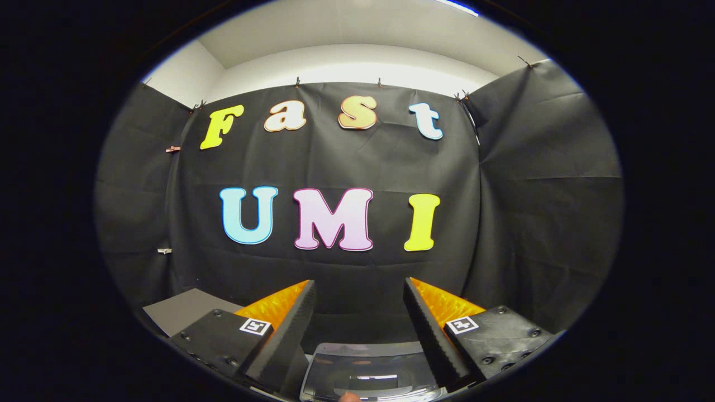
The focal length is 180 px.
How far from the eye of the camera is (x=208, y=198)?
746 millimetres

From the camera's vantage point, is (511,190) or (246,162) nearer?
(511,190)

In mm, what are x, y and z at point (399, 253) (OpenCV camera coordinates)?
(176, 240, 812)

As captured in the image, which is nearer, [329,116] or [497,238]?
[497,238]

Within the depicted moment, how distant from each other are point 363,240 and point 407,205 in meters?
0.27

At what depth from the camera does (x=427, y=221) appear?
32.37 inches

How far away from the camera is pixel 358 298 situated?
793mm

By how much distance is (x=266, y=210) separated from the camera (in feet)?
2.56

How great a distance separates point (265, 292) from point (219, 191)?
657mm

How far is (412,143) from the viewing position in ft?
2.75

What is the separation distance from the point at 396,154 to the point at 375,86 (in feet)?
1.73

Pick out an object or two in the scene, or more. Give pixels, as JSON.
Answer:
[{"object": "black cloth wall", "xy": [530, 212]}, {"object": "washing machine", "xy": [368, 371]}]

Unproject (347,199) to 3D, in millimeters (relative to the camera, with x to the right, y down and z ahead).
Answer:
(-59, -48, 807)

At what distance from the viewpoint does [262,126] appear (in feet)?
2.58

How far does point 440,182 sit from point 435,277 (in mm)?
548

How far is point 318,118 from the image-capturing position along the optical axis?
0.81m

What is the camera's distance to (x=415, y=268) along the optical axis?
0.81m
